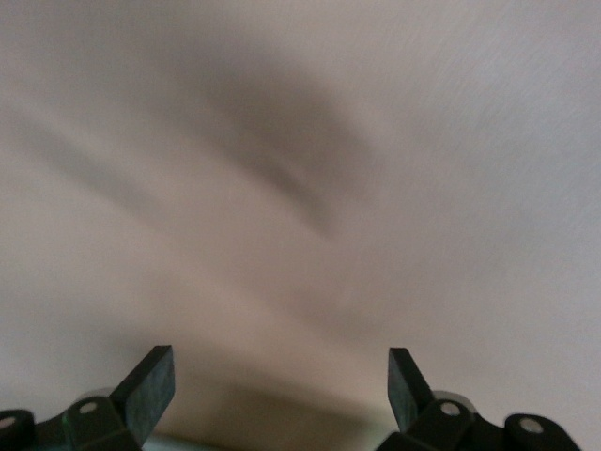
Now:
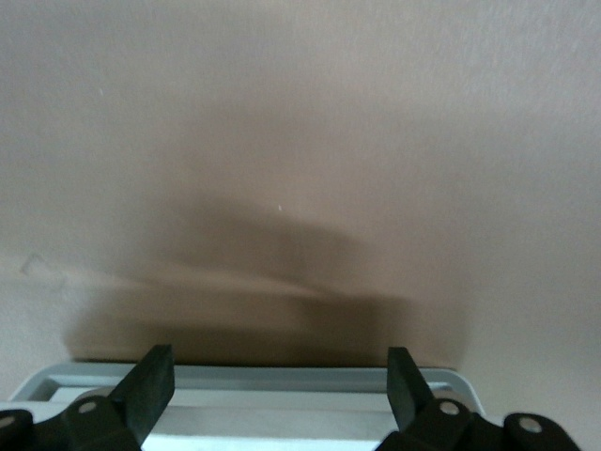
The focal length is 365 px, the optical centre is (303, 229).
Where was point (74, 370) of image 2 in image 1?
hidden
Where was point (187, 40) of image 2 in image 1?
[304, 368]
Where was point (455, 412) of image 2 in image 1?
on the gripper
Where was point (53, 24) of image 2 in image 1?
[238, 344]
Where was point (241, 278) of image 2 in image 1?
[271, 427]
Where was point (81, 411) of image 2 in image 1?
on the gripper
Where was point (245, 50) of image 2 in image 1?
[330, 378]
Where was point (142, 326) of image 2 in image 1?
[197, 426]
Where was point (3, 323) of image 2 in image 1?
hidden
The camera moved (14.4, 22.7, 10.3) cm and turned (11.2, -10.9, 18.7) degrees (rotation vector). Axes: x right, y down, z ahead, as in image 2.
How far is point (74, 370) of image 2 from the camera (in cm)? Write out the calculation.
In image 1: hidden, so can't triangulate
Estimated depth ~ 24.3 cm
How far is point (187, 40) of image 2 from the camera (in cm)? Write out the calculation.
In image 1: (304, 368)
Lens distortion: small
Without the rotation = (304, 368) rotated by (-11.2, 10.9, -18.7) degrees = (441, 442)
Shift in y = 442 - 40 = 402 px
Pixels from centre = 442 - 229 = 213 px
Depth = (focal length * move down - pixels from centre * move ahead) / shift = (365 * 22.7 - 213 * 10.3) / 402 = (8285.5 - 2193.9) / 402 = 6091.6 / 402 = 15.2 cm
